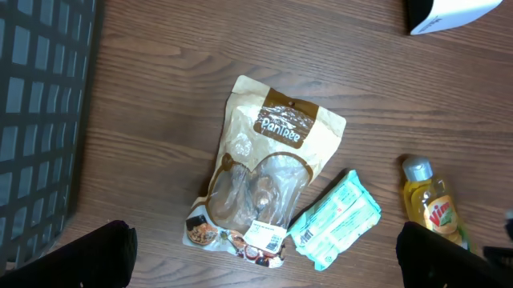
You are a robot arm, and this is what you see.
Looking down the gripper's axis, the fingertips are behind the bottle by 19.3 cm.
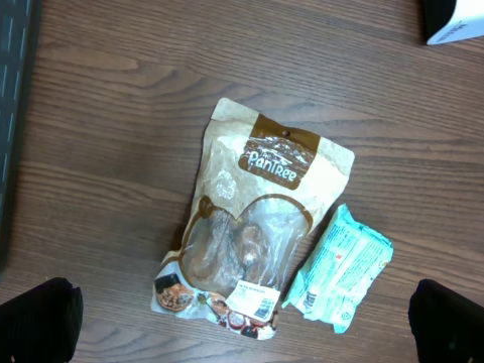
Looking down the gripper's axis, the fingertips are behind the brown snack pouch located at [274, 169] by 23.6 cm.
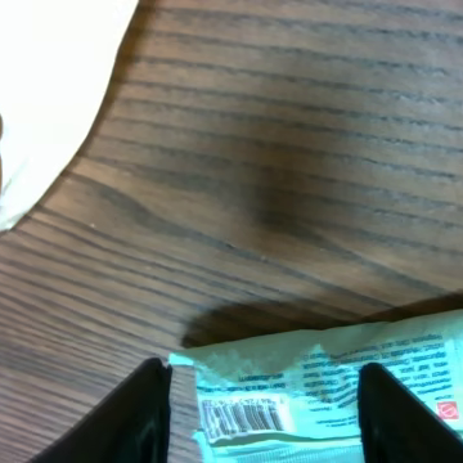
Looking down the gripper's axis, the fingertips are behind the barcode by 1.5 cm.
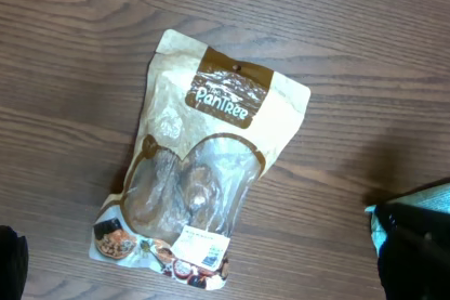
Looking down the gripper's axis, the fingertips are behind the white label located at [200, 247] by 17.3 cm.
